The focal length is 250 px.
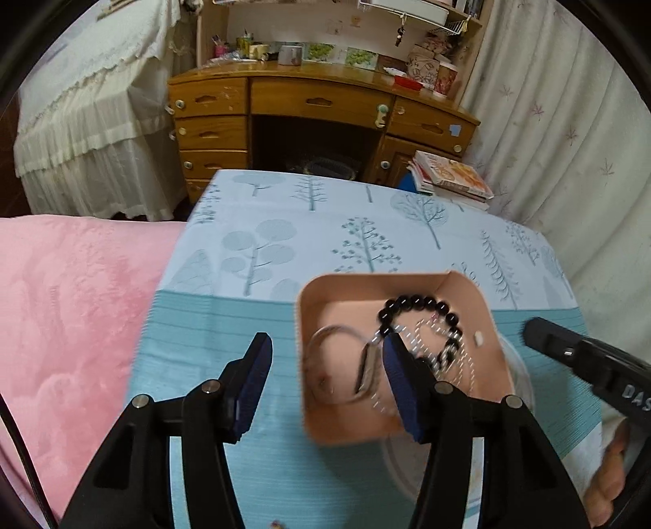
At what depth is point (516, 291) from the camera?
282 millimetres

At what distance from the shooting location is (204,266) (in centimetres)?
24.0

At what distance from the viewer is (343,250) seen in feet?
0.905

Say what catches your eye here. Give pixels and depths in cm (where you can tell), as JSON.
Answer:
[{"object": "wooden desk", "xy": [317, 110], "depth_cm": 73.2}, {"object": "pink tray", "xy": [334, 427], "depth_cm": 16.9}, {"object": "pink blanket", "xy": [73, 318]}, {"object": "silver bangle", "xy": [326, 366]}, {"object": "tree-patterned tablecloth", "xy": [326, 228], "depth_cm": 29.3}, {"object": "black bead bracelet", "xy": [423, 305]}]

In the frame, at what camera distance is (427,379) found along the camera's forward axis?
81 millimetres

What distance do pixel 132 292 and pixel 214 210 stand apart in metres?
0.219

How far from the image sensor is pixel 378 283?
0.706 feet

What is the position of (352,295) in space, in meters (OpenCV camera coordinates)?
(0.026, 0.017, 0.226)

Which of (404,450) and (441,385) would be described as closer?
(441,385)

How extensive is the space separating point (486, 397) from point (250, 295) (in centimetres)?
24.9

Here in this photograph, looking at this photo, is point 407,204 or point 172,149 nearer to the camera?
point 407,204

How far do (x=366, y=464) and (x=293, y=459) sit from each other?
5.8 centimetres

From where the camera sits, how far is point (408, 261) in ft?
0.922

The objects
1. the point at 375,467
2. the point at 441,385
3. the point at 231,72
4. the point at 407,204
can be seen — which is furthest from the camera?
the point at 231,72

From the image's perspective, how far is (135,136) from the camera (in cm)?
66.5

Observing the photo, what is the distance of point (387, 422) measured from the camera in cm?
17.5

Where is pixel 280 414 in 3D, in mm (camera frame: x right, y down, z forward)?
(-34, 108, 173)

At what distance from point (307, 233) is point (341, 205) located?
0.230ft
